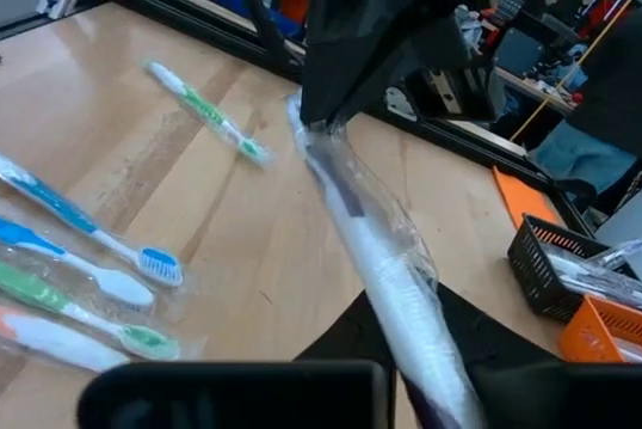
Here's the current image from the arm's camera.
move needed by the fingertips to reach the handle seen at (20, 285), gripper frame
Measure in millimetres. left: 188, down: 48, forward: 77
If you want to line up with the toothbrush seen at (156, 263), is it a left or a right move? left
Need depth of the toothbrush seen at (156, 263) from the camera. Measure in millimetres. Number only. 241
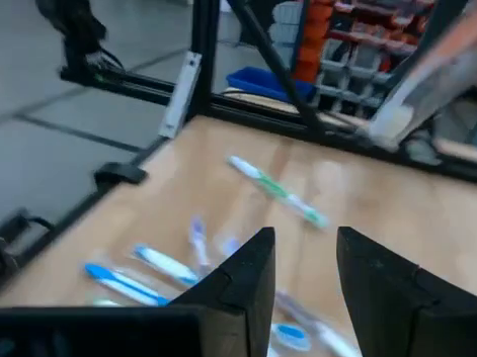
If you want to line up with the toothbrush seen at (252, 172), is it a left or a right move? left
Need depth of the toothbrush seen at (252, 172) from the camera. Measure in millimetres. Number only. 463
